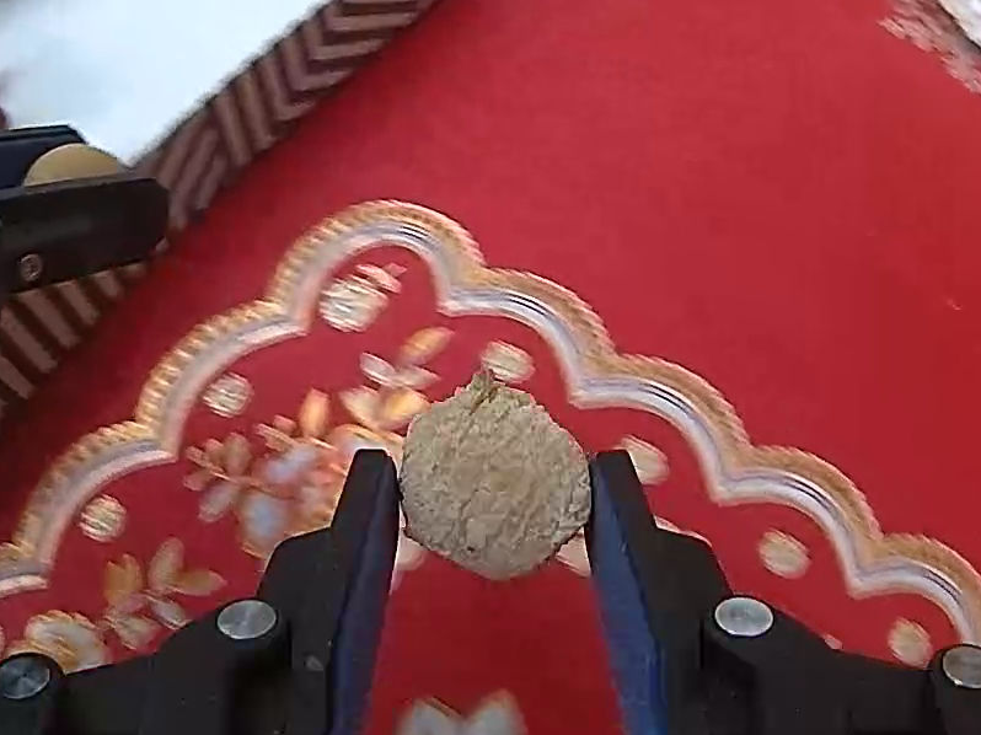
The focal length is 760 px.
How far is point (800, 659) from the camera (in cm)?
6.7
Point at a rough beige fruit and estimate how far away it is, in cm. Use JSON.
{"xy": [494, 483], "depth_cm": 10.9}
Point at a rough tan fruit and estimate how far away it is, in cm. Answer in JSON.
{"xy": [71, 161], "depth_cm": 13.7}
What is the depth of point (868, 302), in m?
0.21
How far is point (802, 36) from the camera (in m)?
0.29
